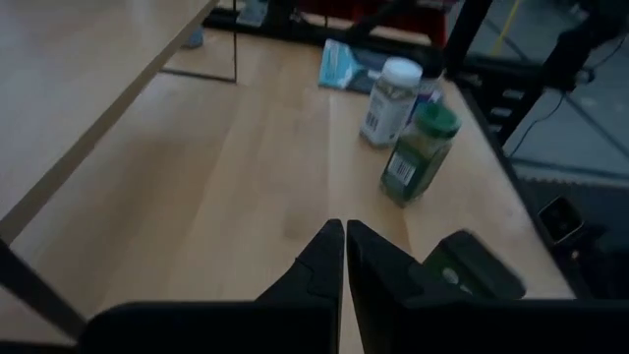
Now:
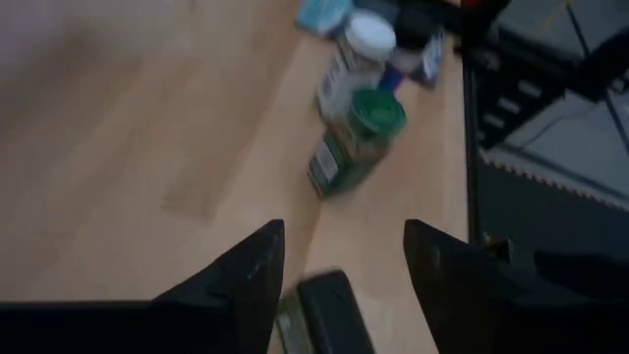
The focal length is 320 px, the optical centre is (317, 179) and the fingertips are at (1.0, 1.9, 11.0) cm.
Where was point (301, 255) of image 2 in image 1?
[407, 248]
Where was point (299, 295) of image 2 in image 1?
[445, 251]
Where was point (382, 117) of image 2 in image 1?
[444, 118]
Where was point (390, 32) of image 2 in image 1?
[417, 65]
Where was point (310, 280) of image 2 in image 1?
[448, 238]
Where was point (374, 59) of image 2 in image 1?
[410, 87]
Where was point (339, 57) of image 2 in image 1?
[379, 94]
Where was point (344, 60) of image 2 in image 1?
[385, 95]
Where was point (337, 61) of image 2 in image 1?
[378, 98]
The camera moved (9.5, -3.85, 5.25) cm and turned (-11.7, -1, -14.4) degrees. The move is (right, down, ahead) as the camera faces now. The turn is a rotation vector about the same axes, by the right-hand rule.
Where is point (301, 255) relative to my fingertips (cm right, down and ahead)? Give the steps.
In image 1: (407, 248)
Lens distortion: small
Without the rotation = (407, 248) rotated by (11.7, 1, 14.4) degrees = (399, 203)
Parallax in x = 399 − 301 = 98 px
Pixels from centre = 399 − 317 = 82 px
Depth = (focal length × move right − pixels from centre × move ahead) / parallax = (320 × 9.5 − 82 × 5.25) / 98 = (3040 − 430.5) / 98 = 2609.5 / 98 = 26.6 cm
Right of the camera = (x − centre x) × depth / focal length = (301 − 317) × 26.6 / 320 = -1.3 cm
Down from the camera = (y − centre y) × depth / focal length = (255 − 179) × 26.6 / 320 = 6.3 cm
From the fingertips = (right, down, depth) − fingertips = (-1.3, 6.3, 26.6) − (1.0, 1.9, 11.0) = (-2.3, 4.4, 15.6) cm
Between the fingers? no
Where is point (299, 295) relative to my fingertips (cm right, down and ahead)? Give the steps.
In image 1: (445, 251)
Lens distortion: small
Without the rotation = (445, 251) rotated by (11.7, 1, 14.4) degrees = (434, 215)
Parallax in x = 434 − 299 = 135 px
Pixels from centre = 434 − 317 = 117 px
Depth = (focal length × move right − pixels from centre × move ahead) / parallax = (320 × 9.5 − 117 × 5.25) / 135 = (3040 − 614.25) / 135 = 2425.75 / 135 = 18.0 cm
Right of the camera = (x − centre x) × depth / focal length = (299 − 317) × 18.0 / 320 = -1.0 cm
Down from the camera = (y − centre y) × depth / focal length = (295 − 179) × 18.0 / 320 = 6.5 cm
From the fingertips = (right, down, depth) − fingertips = (-1.0, 6.5, 18.0) − (1.0, 1.9, 11.0) = (-2.0, 4.6, 7.0) cm
Between the fingers? no
